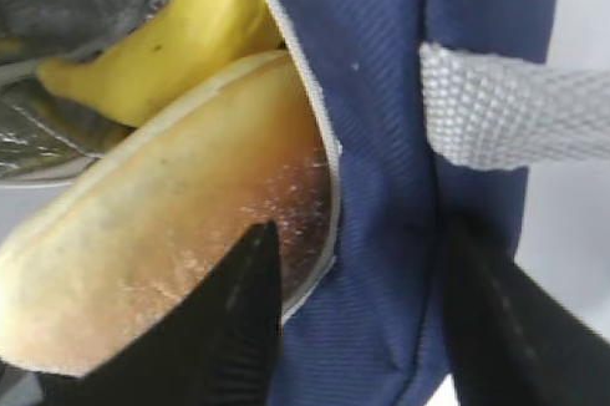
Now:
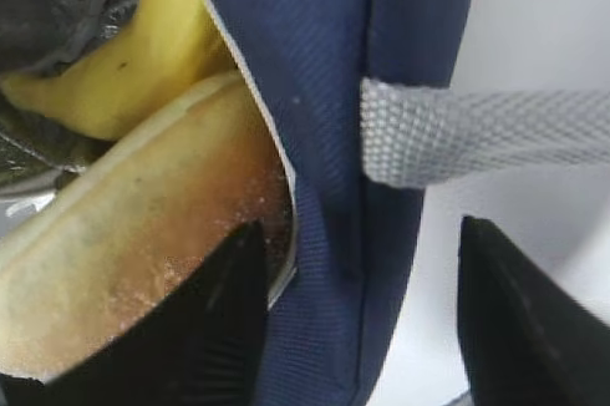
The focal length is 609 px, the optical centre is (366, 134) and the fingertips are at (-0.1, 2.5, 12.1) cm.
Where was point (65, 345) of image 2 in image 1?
[76, 336]
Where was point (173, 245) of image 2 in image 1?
[196, 233]
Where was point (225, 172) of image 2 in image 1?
[256, 156]
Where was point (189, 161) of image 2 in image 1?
[219, 143]
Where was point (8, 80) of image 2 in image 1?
[44, 65]
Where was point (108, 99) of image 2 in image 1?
[142, 83]
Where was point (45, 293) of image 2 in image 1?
[59, 279]
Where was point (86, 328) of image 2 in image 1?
[99, 318]
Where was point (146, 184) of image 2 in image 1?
[171, 166]
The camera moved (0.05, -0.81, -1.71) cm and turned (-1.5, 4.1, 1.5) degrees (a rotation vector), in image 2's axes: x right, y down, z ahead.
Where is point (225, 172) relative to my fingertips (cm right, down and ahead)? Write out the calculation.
In image 1: (256, 156)
Lens distortion: small
With the camera's turn undone = (256, 156) rotated by (1.5, -4.1, -1.5) degrees = (211, 144)
Parallax in y = 144 − 172 = -28 px
Pixels from centre = 144 − 134 = 10 px
Depth = (focal length × move down − pixels from centre × move ahead) ÷ parallax = (609 × (-0.81) − 10 × (-1.71)) ÷ (-28) = (-493.29 − (-17.1)) ÷ (-28) = -476.19 ÷ (-28) = 17.0 cm
Right of the camera = (x − centre x) × depth ÷ focal length = (225 − 366) × 17.0 ÷ 609 = -3.9 cm
Down from the camera = (y − centre y) × depth ÷ focal length = (172 − 134) × 17.0 ÷ 609 = 1.1 cm
Offset = (right, down, depth) − fingertips = (-3.9, 1.1, 17.0) − (-0.1, 2.5, 12.1) = (-3.8, -1.4, 4.9) cm
Between the fingers? no
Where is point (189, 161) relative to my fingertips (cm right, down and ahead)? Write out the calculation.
In image 1: (219, 143)
Lens distortion: small
With the camera's turn undone = (219, 143) rotated by (1.5, -4.1, -1.5) degrees = (172, 132)
Parallax in y = 132 − 161 = -29 px
Pixels from centre = 132 − 134 = -2 px
Depth = (focal length × move down − pixels from centre × move ahead) ÷ parallax = (609 × (-0.81) − (-2) × (-1.71)) ÷ (-29) = (-493.29 − 3.42) ÷ (-29) = -496.71 ÷ (-29) = 17.1 cm
Right of the camera = (x − centre x) × depth ÷ focal length = (189 − 366) × 17.1 ÷ 609 = -5.0 cm
Down from the camera = (y − centre y) × depth ÷ focal length = (161 − 134) × 17.1 ÷ 609 = 0.8 cm
Offset = (right, down, depth) − fingertips = (-5.0, 0.8, 17.1) − (-0.1, 2.5, 12.1) = (-4.9, -1.7, 5.0) cm
Between the fingers? no
